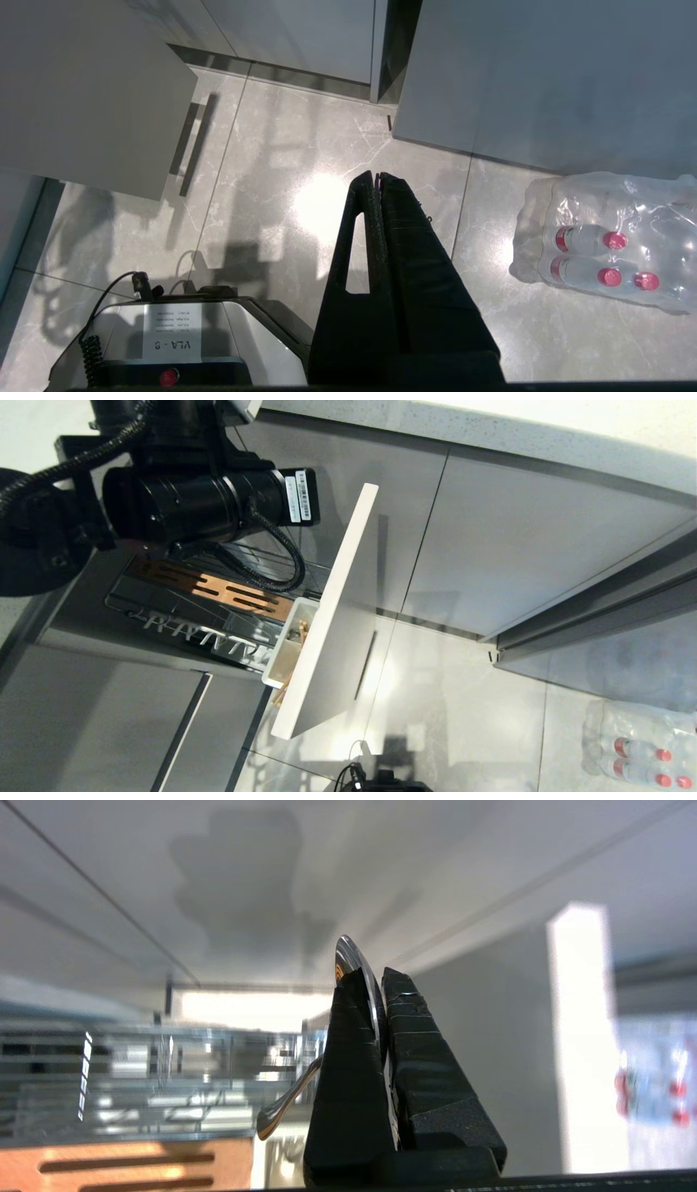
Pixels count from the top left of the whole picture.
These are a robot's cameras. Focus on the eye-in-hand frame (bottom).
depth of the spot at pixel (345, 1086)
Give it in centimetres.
8.3 cm
